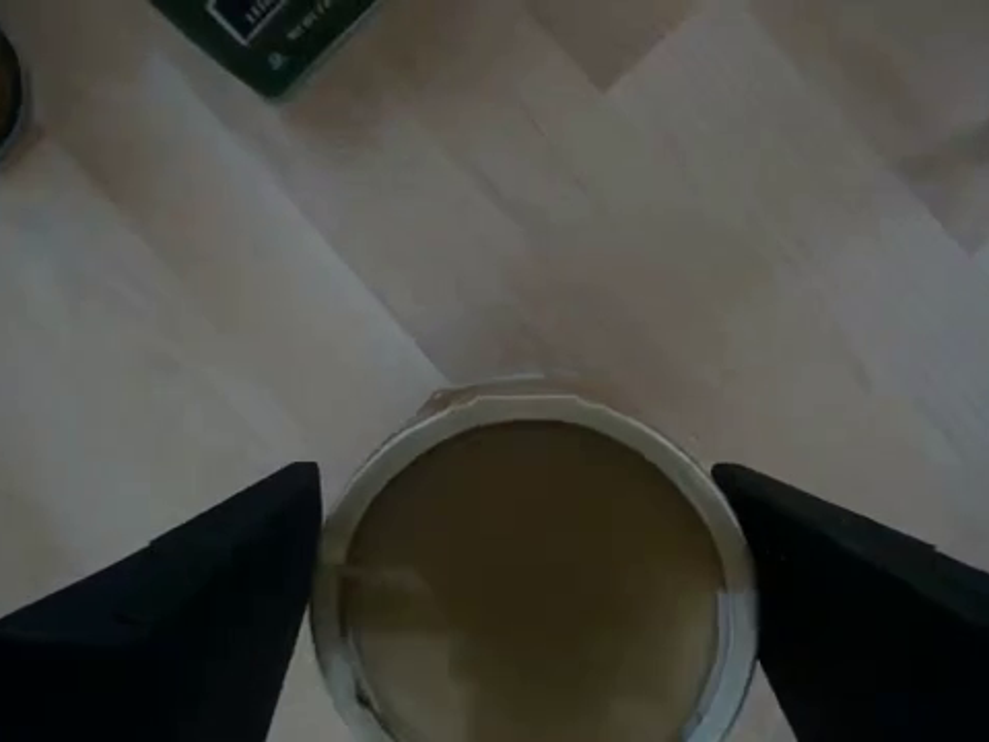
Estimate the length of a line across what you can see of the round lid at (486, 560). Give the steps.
Actual size ≈ 5.6 cm
Edge pixels: (318, 560), (751, 560)
Apparent size = 751 - 318 = 433 px
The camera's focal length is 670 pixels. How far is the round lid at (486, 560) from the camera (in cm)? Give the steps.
Distance = focal length × actual size / apparent size = 670 × 5.6 / 433 = 8.7 cm
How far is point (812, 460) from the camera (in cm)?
18.9
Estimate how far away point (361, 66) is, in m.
0.193
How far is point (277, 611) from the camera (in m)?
0.085
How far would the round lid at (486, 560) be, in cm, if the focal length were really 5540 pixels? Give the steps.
Distance = focal length × actual size / apparent size = 5540 × 5.6 / 433 = 71.6 cm
